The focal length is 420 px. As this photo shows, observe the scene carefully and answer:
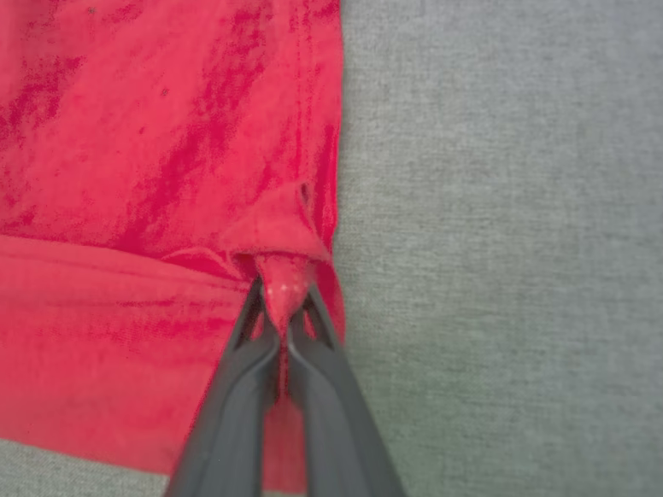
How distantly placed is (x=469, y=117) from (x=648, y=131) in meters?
0.061

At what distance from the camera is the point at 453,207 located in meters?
0.147

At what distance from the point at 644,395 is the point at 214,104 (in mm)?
171

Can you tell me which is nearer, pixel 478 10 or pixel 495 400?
pixel 495 400

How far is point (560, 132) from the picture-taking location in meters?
0.156

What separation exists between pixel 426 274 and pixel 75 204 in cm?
13.0

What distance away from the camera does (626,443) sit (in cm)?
13.0

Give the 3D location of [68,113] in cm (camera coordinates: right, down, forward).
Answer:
(-10.8, -5.6, 16.0)

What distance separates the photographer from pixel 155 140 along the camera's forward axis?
150 millimetres

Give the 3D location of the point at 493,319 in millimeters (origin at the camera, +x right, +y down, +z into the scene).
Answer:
(51, 23, 138)

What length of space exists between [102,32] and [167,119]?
0.201 ft

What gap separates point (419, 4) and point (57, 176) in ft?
0.524

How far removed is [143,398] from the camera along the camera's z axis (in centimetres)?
13.1

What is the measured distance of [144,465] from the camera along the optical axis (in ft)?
0.422

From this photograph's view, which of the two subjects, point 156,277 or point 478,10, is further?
point 478,10

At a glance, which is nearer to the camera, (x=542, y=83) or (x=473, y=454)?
(x=473, y=454)

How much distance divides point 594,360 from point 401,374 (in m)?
0.058

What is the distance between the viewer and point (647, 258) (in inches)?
5.63

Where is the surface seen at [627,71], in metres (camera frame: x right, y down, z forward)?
(0.107, -0.065, 0.164)

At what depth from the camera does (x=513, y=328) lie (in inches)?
5.42

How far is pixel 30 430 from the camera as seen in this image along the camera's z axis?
0.433ft
